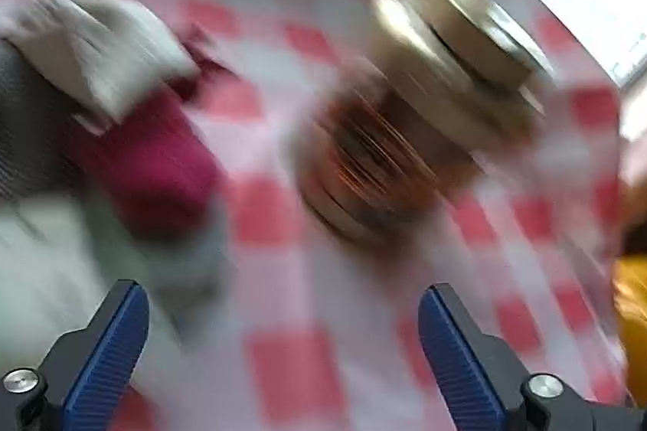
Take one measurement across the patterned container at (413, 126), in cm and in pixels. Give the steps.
Actual size ≈ 9.8 cm
Edge pixels: (344, 79), (493, 155)
Size in the image = √((493 − 344)² + (155 − 79)²) = 167 px
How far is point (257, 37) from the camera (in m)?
0.41
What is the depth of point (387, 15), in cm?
25.3
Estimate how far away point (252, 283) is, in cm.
25.3
